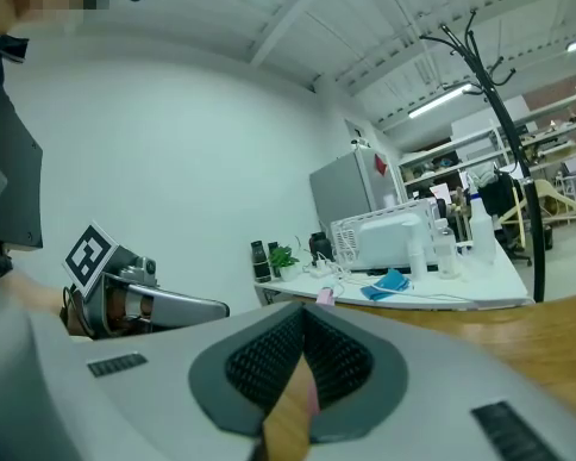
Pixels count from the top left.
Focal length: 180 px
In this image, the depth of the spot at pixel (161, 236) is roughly 2.7 feet.
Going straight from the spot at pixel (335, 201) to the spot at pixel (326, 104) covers 4.3 feet.
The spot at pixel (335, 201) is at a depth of 4.4 feet.
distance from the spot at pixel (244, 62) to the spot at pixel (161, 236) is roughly 5.5 feet
